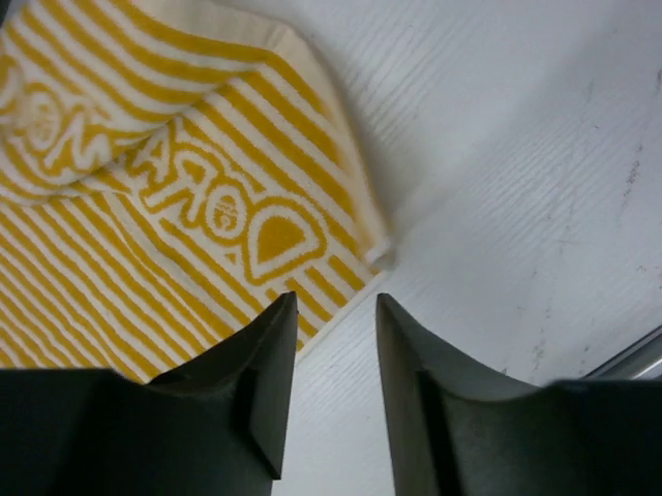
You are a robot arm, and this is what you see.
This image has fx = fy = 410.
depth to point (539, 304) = 0.230 m.
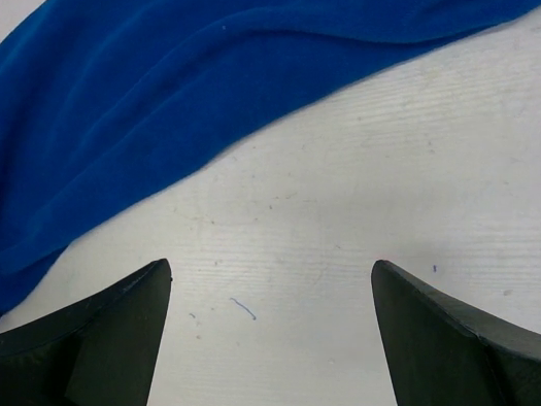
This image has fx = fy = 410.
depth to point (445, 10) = 0.216 m.
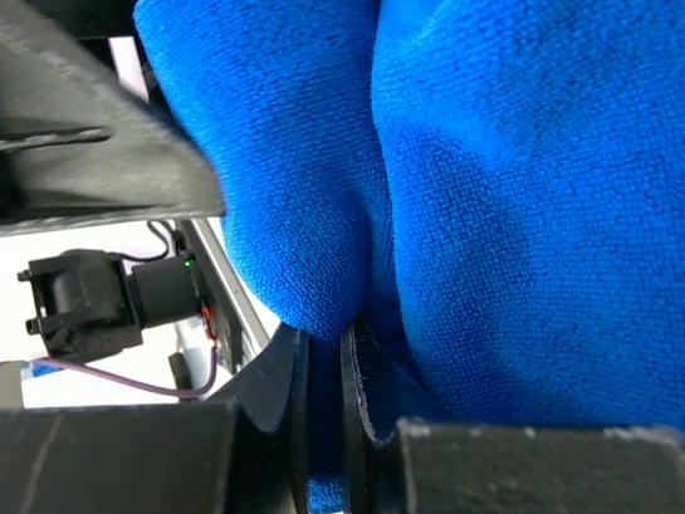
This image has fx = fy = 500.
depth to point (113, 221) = 0.135 m.
